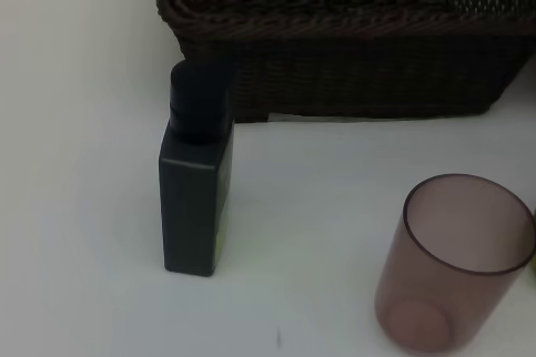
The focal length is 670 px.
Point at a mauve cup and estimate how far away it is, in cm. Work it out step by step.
Location: (465, 241)
Edge pixels: (389, 335), (500, 186)
Size in the image = √((500 - 389)² + (335 - 186)²) = 186 px
Physical size ≈ 10.7 cm
Depth = focal length × physical size / size in the image = 670 × 10.7 / 186 = 38.5 cm
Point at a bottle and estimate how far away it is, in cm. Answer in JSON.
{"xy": [195, 150], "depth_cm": 36.9}
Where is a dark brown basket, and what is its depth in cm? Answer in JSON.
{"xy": [312, 58], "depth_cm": 48.6}
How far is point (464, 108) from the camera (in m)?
0.546
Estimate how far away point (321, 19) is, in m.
0.457
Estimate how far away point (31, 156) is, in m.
0.518
